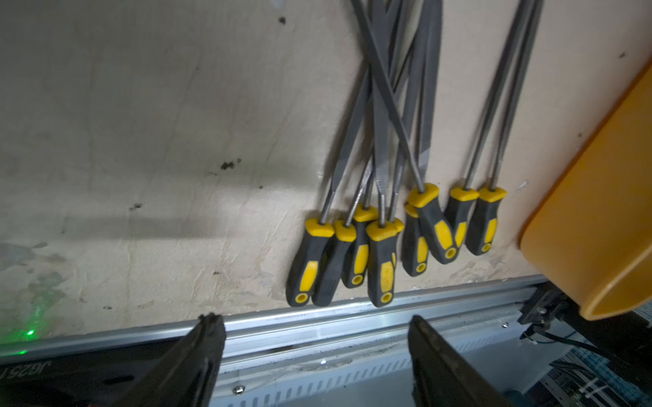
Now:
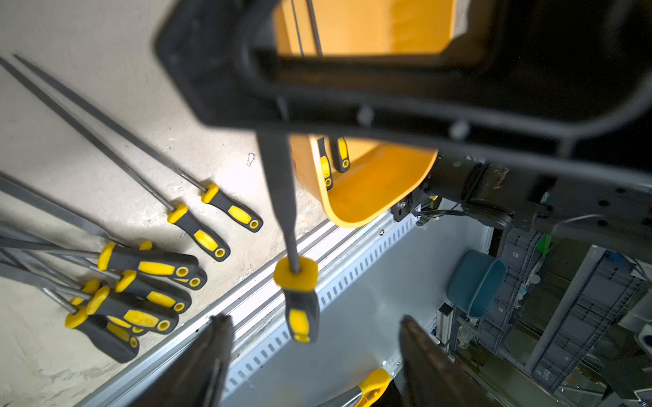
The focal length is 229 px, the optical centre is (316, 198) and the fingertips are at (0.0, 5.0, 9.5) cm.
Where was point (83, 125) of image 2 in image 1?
[505, 69]
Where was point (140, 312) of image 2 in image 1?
[391, 270]
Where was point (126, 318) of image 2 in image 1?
[381, 266]
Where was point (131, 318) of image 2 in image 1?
[383, 270]
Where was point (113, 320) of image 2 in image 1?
[358, 255]
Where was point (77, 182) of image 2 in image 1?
[451, 108]
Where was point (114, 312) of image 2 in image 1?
[384, 253]
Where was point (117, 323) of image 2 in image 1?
[359, 260]
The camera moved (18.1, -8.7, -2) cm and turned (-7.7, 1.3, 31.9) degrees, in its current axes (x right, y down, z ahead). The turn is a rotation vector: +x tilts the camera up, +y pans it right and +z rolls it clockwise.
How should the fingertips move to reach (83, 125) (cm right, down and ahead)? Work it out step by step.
In image 1: (505, 69)
Lens distortion: small
With the camera's turn undone = (505, 69) rotated by (7.7, -1.3, -31.9) degrees = (404, -63)
Disparity in x = 404 - 83 = 321 px
Pixels from centre = 404 - 316 = 88 px
Depth = (focal length × move right - pixels from centre × move ahead) / disparity = (229 × 18.1 - 88 × (-2)) / 321 = (4144.9 - (-176)) / 321 = 4320.9 / 321 = 13.5 cm
Right of the camera ≈ -13.8 cm
Down from the camera ≈ -4.0 cm
From the fingertips = (right, down, depth) - fingertips = (-13.8, -4.0, 13.5) - (0.0, 5.0, 9.5) = (-13.8, -9.0, 4.0) cm
Between the fingers? no
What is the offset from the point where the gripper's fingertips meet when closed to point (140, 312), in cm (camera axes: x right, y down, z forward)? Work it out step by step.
In image 1: (391, 270)
Lens distortion: small
With the camera's turn undone = (391, 270) rotated by (7.7, -1.3, -31.9) degrees = (402, 191)
Disparity in x = 402 - 140 = 262 px
Pixels from centre = 402 - 316 = 86 px
Depth = (focal length × move right - pixels from centre × move ahead) / disparity = (229 × 18.1 - 86 × (-2)) / 262 = (4144.9 - (-172)) / 262 = 4316.9 / 262 = 16.5 cm
Right of the camera ≈ -12.8 cm
Down from the camera ≈ 7.8 cm
From the fingertips = (right, down, depth) - fingertips = (-12.8, 7.8, 16.5) - (0.0, 5.0, 9.5) = (-12.8, 2.8, 7.0) cm
Between the fingers? no
